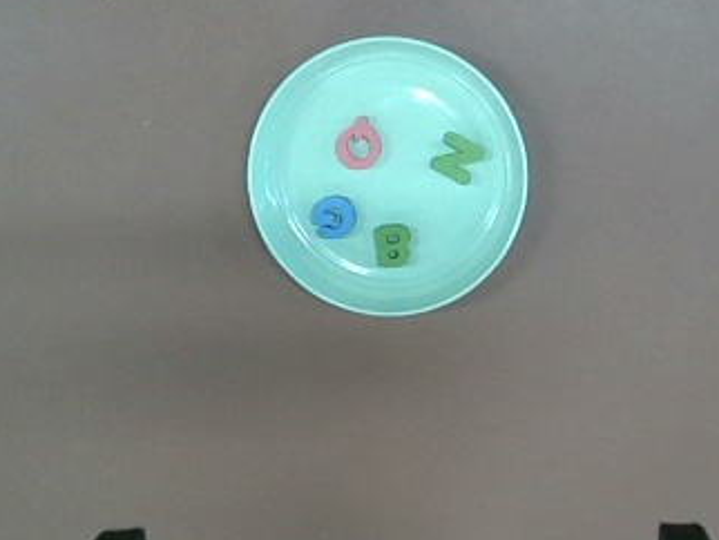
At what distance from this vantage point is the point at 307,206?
644 mm

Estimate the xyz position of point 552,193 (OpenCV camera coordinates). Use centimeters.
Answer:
(14.2, -5.7, 62.1)

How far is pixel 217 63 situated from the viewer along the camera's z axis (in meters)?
0.64

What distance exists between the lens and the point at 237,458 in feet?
2.29

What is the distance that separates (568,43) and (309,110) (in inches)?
7.57

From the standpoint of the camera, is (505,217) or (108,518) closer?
(505,217)

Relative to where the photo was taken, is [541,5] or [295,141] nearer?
[541,5]

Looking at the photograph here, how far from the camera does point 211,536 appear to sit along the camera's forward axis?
0.71 m

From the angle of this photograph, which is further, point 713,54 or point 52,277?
point 52,277

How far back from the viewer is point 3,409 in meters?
0.72

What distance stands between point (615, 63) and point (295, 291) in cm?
28.9

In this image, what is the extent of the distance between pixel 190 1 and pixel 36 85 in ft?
0.43

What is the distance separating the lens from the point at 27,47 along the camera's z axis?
655 millimetres

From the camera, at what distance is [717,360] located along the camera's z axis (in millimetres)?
628

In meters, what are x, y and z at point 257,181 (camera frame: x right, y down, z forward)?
(-0.071, -0.064, 0.631)

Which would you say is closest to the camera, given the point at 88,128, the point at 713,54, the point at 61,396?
the point at 713,54

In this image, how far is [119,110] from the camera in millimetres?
654

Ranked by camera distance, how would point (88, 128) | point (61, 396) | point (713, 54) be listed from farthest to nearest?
point (61, 396) > point (88, 128) > point (713, 54)

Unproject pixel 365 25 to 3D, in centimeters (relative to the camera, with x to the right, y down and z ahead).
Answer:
(0.5, -17.6, 61.7)

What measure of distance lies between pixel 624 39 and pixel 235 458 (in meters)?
0.43

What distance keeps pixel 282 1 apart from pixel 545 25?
19.0 centimetres

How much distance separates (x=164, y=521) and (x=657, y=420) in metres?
0.40

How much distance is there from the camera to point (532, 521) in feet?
2.21
